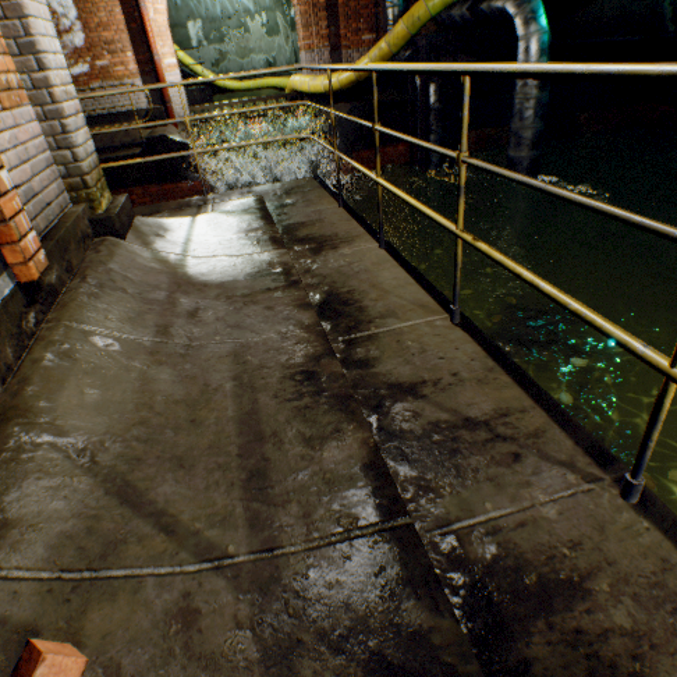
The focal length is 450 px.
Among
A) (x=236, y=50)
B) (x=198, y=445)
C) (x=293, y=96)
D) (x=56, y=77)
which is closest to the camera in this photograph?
(x=198, y=445)

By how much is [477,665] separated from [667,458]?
879 cm

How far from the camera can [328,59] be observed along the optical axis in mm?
11122

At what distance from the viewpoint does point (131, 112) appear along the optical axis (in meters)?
10.6

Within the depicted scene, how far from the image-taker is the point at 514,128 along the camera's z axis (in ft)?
27.2

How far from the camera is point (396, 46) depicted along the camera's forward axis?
904cm

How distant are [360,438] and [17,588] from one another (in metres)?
1.15

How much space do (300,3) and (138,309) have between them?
37.1ft

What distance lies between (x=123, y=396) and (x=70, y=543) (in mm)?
687

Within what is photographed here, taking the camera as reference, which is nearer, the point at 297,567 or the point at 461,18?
the point at 297,567

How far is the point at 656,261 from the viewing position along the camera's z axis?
12.2 m

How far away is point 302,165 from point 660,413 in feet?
33.7

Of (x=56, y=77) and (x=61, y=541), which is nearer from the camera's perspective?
(x=61, y=541)

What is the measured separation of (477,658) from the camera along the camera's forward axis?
4.16 ft

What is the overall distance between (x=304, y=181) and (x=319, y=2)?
7762mm

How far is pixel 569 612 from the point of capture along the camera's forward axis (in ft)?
4.40

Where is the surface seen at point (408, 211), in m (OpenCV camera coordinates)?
(1.82, -3.38, 11.63)

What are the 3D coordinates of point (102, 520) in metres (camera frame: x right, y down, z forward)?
(-0.73, 0.56, 1.38)

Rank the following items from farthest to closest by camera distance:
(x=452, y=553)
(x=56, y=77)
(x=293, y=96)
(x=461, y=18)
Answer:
(x=293, y=96) > (x=461, y=18) > (x=56, y=77) > (x=452, y=553)

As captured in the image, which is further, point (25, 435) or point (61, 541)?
point (25, 435)

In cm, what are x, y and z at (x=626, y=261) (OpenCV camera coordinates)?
(807, -221, 1279)

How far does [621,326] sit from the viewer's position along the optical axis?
11118mm

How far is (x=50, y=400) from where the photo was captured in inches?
66.3
